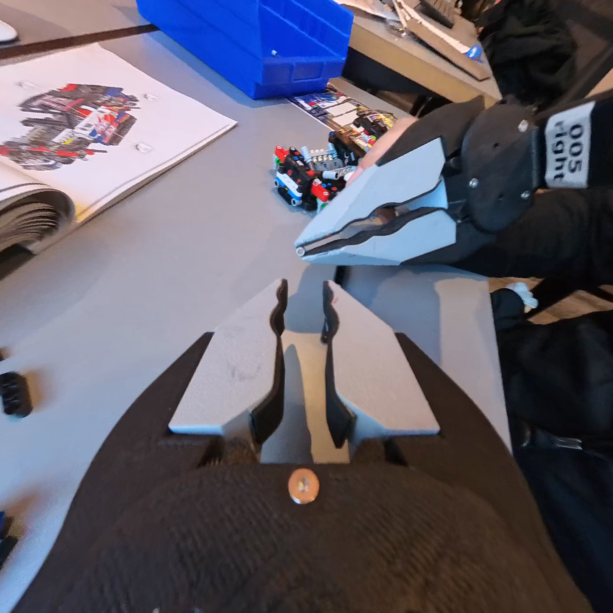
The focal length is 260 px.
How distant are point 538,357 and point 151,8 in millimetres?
714

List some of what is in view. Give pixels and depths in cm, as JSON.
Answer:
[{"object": "grey table", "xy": [199, 265], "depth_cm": 20.6}, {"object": "blue bin", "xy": [252, 43], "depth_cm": 32.4}, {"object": "open instruction booklet", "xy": [99, 132], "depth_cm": 24.6}, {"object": "partly built Lego assembly", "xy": [308, 172], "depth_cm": 27.2}]

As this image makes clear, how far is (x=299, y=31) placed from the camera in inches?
17.92

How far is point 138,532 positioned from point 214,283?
6.83 inches

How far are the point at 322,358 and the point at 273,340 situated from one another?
11.0 centimetres

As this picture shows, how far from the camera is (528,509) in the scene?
50mm

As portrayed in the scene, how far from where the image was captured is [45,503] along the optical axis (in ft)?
0.383

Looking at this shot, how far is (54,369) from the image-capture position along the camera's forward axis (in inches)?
5.65

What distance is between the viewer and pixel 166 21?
0.391 meters

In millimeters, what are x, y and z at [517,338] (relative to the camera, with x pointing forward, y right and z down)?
(316, 259, 40)

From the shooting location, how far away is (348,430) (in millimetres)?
71

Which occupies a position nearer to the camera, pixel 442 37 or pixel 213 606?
pixel 213 606

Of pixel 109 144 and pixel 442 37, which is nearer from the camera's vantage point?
pixel 109 144

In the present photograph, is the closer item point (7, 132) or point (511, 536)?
point (511, 536)

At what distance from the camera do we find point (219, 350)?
87 mm

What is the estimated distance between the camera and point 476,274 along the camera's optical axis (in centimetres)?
30.9

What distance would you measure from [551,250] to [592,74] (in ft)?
3.997

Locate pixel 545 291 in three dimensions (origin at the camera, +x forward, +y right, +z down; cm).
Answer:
(46.1, 42.8, -2.7)
